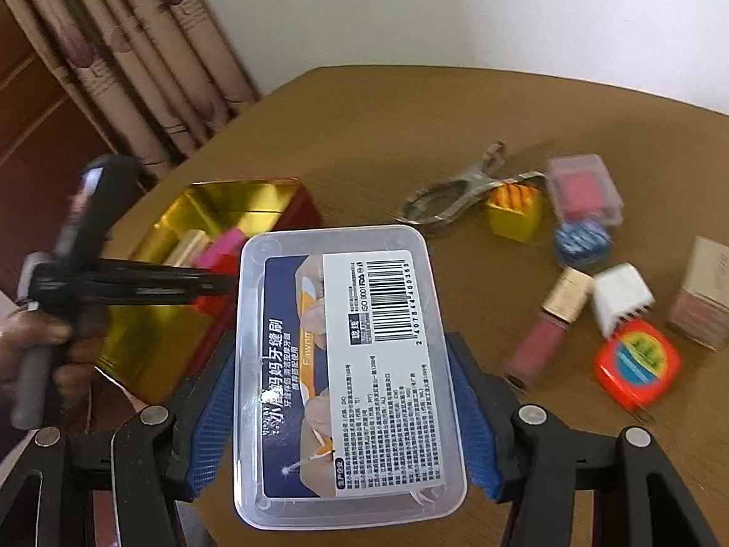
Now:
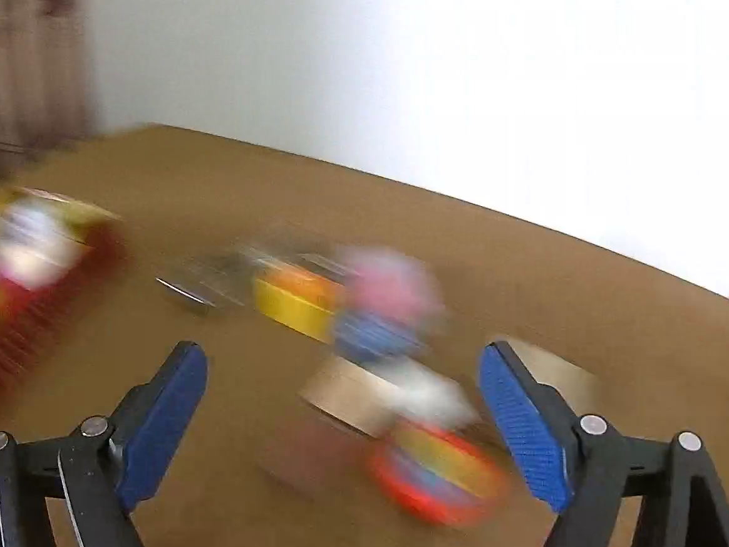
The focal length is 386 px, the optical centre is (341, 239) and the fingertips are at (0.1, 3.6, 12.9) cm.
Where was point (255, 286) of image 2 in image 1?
[489, 210]
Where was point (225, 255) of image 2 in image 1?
[451, 184]
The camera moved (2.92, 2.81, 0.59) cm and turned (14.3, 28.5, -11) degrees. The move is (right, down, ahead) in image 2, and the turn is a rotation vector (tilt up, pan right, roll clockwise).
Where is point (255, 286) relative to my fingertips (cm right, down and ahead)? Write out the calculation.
Match in image 1: (489, 210)
Lens distortion: small
With the camera's turn undone = (489, 210) rotated by (-14.3, -28.5, 11) degrees = (284, 317)
Parallax in y = 317 - 286 = 31 px
Pixels from centre = 317 - 239 = 78 px
Depth = (focal length * move down - pixels from centre * move ahead) / parallax = (386 * 2.81 - 78 * 0.59) / 31 = (1084.66 - 46.02) / 31 = 1038.64 / 31 = 33.5 cm
Right of the camera ~ -7.7 cm
Down from the camera ~ 4.1 cm
Offset = (right, down, depth) - fingertips = (-7.7, 4.1, 33.5) - (0.1, 3.6, 12.9) = (-7.8, 0.5, 20.6) cm
Between the fingers? no
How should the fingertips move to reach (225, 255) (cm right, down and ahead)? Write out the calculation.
Match in image 1: (451, 184)
Lens distortion: small
With the camera's turn undone = (451, 184) rotated by (-14.3, -28.5, 11) degrees = (254, 285)
Parallax in y = 285 - 255 = 30 px
Pixels from centre = 285 - 239 = 46 px
Depth = (focal length * move down - pixels from centre * move ahead) / parallax = (386 * 2.81 - 46 * 0.59) / 30 = (1084.66 - 27.14) / 30 = 1057.52 / 30 = 35.3 cm
Right of the camera ~ -11.0 cm
Down from the camera ~ 1.5 cm
Offset = (right, down, depth) - fingertips = (-11.0, 1.5, 35.3) - (0.1, 3.6, 12.9) = (-11.1, -2.1, 22.4) cm
Between the fingers? no
